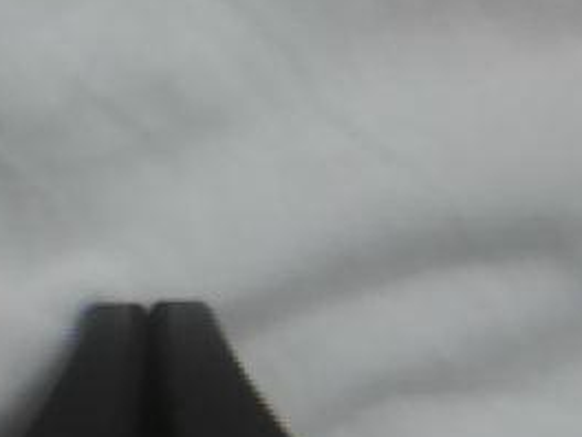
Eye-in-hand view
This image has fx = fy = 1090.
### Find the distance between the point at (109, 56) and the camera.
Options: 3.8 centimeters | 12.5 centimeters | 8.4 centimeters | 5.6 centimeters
12.5 centimeters

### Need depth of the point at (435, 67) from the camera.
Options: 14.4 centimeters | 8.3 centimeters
14.4 centimeters

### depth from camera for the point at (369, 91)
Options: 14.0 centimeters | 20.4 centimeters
14.0 centimeters

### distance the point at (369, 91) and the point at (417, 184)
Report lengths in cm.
1.3 centimeters

